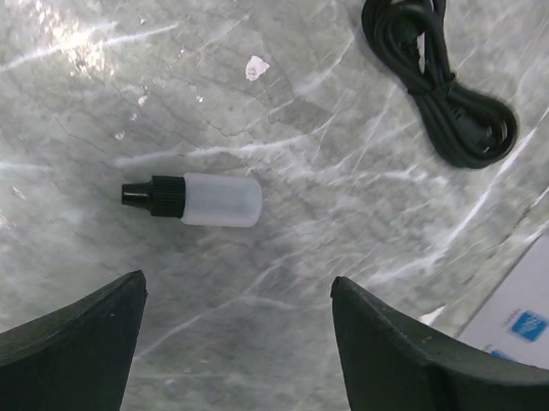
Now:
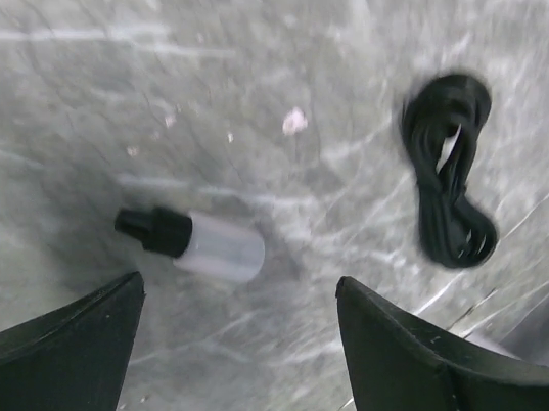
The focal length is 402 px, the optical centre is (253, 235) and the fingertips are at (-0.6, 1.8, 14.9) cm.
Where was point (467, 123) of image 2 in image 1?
[425, 11]
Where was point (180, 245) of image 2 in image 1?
[180, 205]
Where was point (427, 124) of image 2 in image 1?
[384, 26]
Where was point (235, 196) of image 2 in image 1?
[224, 151]
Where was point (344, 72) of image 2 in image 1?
[287, 6]
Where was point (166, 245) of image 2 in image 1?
[168, 208]
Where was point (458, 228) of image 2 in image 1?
[470, 123]
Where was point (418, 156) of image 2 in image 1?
[394, 63]
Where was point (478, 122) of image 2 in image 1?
[438, 7]
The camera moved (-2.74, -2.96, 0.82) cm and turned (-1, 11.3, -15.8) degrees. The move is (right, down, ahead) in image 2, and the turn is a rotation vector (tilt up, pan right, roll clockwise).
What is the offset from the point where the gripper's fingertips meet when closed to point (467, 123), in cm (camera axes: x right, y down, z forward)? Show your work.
In image 1: (425, 11)
Lens distortion: small
Without the rotation = (425, 11) rotated by (1, -11.3, 15.8) degrees = (390, 60)
Shift in x = 390 − 467 = -77 px
Pixels from centre = 390 − 253 = 137 px
Depth = (focal length × move right − pixels from centre × move ahead) ÷ shift = (402 × (-2.74) − 137 × 0.82) ÷ (-77) = (-1101.48 − 112.34) ÷ (-77) = -1213.82 ÷ (-77) = 15.8 cm
Right of the camera ≈ 8.6 cm
Down from the camera ≈ -4.5 cm
From the fingertips = (right, down, depth) − fingertips = (8.6, -4.5, 15.8) − (-0.6, 1.8, 14.9) = (9.2, -6.3, 0.9) cm
Is that point where the fingertips would close? no
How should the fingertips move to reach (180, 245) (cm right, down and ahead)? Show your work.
In image 1: (180, 205)
Lens distortion: small
Without the rotation = (180, 205) rotated by (1, -11.3, 15.8) degrees = (108, 165)
Shift in y = 165 − 245 = -80 px
Pixels from centre = 165 − 235 = -70 px
Depth = (focal length × move down − pixels from centre × move ahead) ÷ shift = (402 × (-2.96) − (-70) × 0.82) ÷ (-80) = (-1189.92 − (-57.4)) ÷ (-80) = -1132.52 ÷ (-80) = 14.2 cm
Right of the camera = (x − centre x) × depth ÷ focal length = (180 − 253) × 14.2 ÷ 402 = -2.6 cm
Down from the camera = (y − centre y) × depth ÷ focal length = (245 − 235) × 14.2 ÷ 402 = 0.4 cm
From the fingertips = (right, down, depth) − fingertips = (-2.6, 0.4, 14.2) − (-0.6, 1.8, 14.9) = (-2.0, -1.4, -0.7) cm
Is that point where the fingertips would close? maybe
